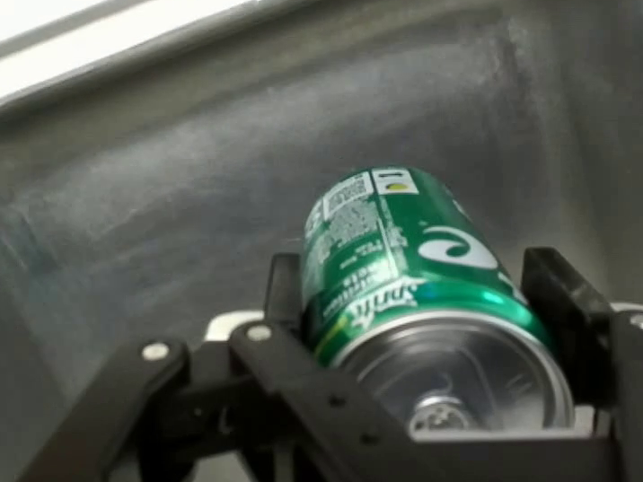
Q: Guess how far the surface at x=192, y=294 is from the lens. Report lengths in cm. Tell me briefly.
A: Depth: 42.8 cm.
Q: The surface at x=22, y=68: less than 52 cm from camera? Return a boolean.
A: True
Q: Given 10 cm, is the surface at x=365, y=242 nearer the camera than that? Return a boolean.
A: False
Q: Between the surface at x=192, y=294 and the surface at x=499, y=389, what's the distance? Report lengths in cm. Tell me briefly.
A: Approximately 31.3 cm.
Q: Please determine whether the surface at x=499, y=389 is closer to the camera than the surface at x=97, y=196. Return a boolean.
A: True
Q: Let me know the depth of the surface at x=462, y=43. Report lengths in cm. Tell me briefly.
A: Close to 37.6 cm.
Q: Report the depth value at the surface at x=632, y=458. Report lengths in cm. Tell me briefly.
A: About 8.4 cm from the camera.
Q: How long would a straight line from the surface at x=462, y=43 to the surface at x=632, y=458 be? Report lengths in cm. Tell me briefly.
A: Close to 32.8 cm.
